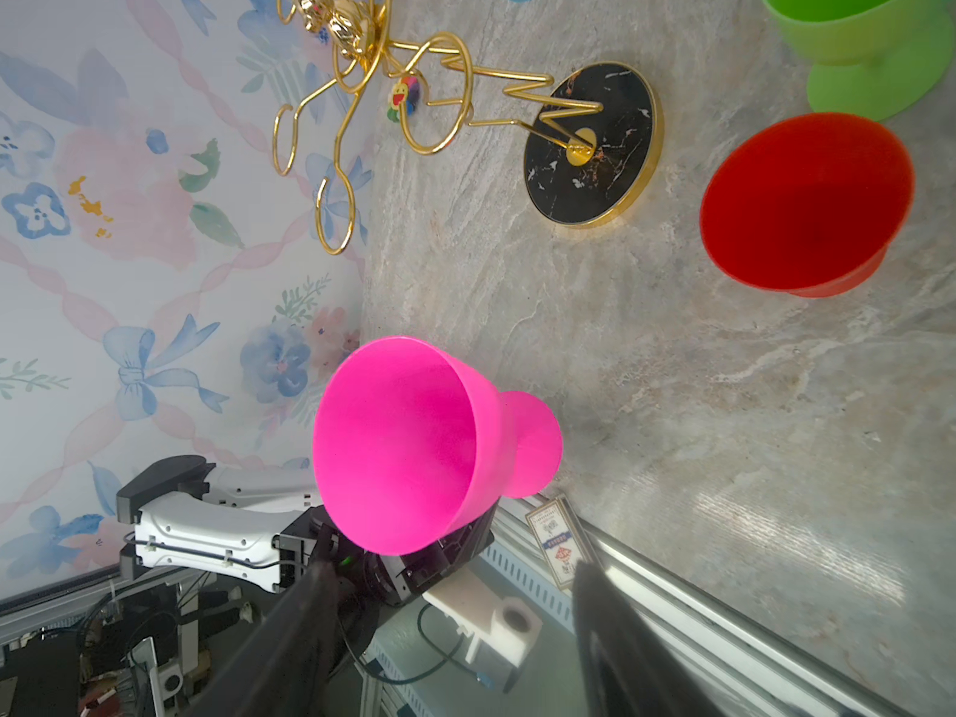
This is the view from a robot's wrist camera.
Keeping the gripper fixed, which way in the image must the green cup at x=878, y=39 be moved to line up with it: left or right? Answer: left
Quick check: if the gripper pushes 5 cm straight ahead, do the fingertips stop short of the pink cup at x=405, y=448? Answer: yes
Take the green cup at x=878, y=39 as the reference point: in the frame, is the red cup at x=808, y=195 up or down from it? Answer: down
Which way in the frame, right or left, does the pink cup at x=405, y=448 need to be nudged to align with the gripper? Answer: right
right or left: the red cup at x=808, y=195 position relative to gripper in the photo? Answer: right
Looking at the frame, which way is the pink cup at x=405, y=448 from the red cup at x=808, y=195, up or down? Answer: down
